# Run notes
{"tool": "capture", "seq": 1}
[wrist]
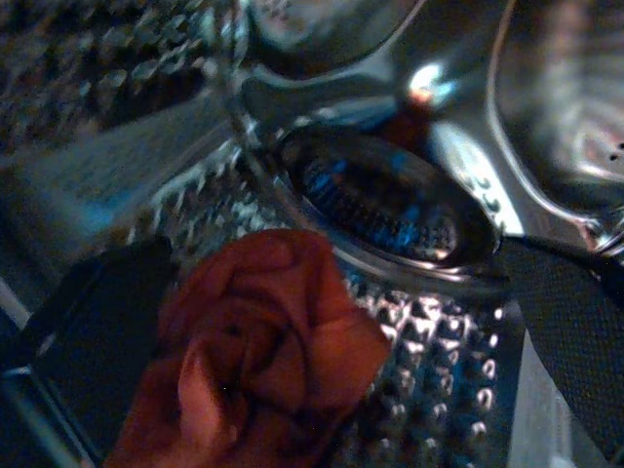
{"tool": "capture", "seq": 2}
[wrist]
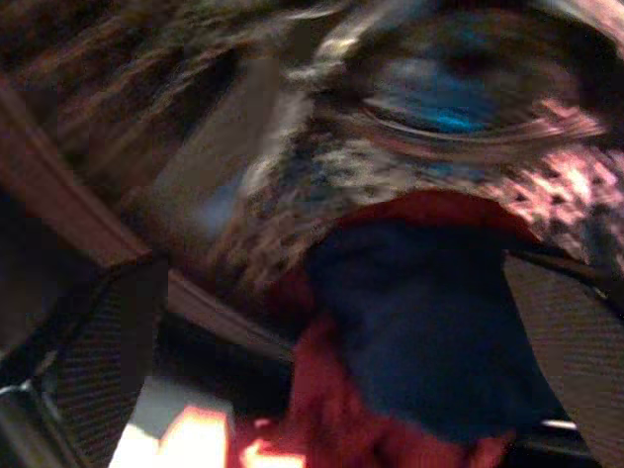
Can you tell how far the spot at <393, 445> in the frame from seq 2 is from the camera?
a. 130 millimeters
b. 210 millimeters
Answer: b
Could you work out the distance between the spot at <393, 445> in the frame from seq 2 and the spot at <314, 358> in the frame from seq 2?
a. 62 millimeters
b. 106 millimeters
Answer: a
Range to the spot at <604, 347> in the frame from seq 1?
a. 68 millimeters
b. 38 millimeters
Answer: a
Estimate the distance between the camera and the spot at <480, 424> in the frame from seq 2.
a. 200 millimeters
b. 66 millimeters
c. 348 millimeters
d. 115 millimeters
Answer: a
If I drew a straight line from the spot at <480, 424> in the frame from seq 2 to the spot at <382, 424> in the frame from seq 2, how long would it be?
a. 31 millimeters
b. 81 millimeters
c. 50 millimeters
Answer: c
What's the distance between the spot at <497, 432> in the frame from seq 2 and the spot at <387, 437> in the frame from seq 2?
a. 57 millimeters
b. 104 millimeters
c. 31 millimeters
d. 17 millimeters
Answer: a
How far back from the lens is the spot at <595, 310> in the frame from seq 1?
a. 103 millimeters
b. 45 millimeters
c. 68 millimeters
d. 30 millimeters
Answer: c
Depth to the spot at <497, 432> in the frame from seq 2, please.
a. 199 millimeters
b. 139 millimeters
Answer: a
